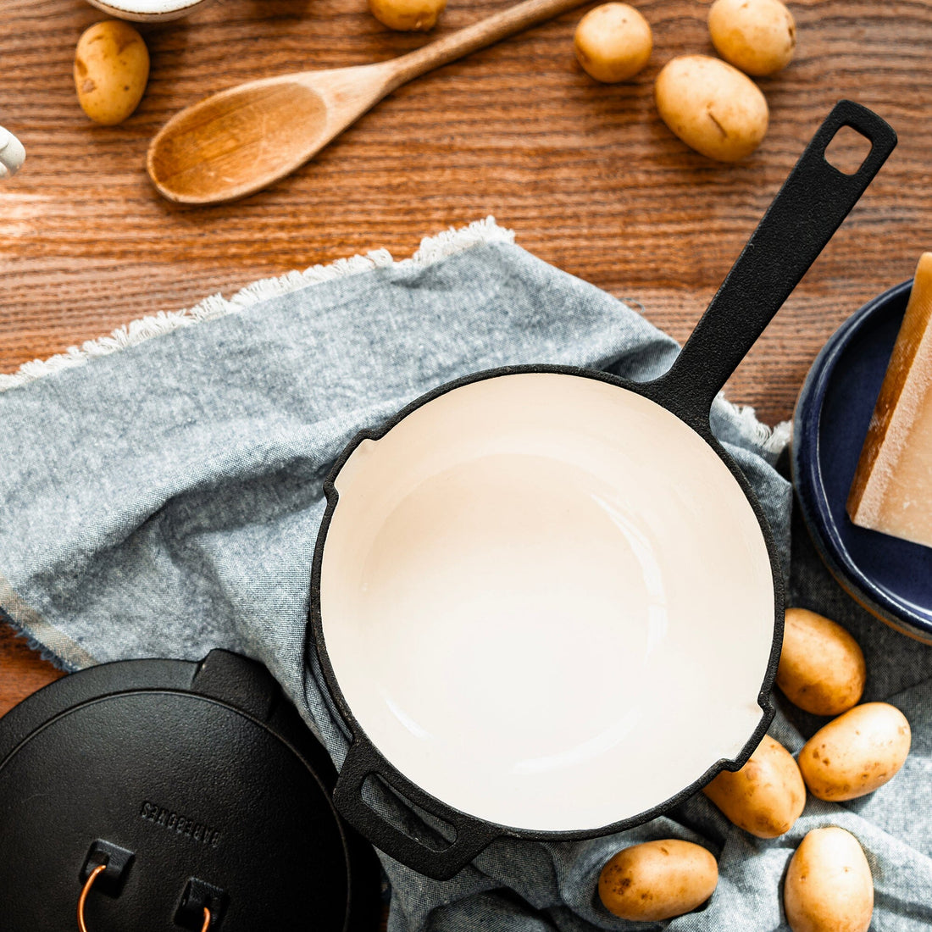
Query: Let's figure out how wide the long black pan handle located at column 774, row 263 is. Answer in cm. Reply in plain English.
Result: Just about 2.5 cm.
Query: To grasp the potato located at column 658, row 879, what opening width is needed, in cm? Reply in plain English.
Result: I'd estimate 3.5 cm.
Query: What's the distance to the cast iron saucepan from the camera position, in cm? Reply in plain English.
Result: That's 66.2 cm.
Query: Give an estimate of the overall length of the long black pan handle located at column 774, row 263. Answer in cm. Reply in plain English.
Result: It measures roughly 14.8 cm.
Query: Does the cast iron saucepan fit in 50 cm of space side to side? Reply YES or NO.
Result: YES
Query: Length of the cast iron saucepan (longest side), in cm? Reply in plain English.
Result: That's around 42.6 cm.
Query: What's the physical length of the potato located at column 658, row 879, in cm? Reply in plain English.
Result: Approximately 5.5 cm.
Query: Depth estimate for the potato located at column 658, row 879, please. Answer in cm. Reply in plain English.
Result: Maybe 60.6 cm.
